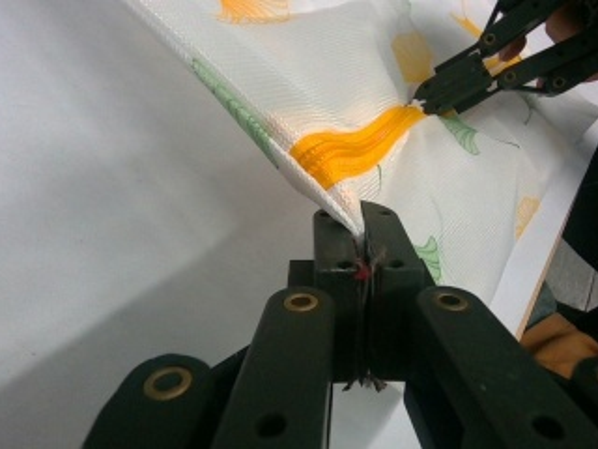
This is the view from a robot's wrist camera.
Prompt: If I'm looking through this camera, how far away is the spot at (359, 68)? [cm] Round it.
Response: The depth of the spot at (359, 68) is 22 cm.

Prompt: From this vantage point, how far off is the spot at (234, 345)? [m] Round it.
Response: From the lens, the spot at (234, 345) is about 0.12 m away.

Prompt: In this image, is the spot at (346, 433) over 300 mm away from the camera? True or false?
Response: False.

